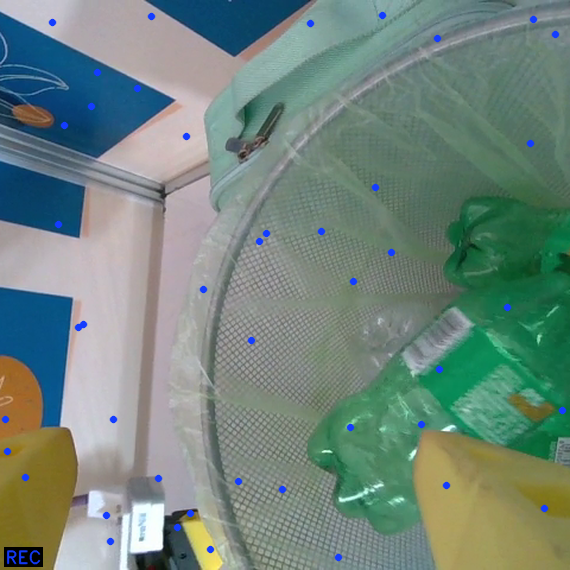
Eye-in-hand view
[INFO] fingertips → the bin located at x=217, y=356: 16.8 centimeters
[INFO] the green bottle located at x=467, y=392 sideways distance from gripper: 9.6 centimeters to the right
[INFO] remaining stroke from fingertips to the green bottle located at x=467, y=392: 9.0 centimeters
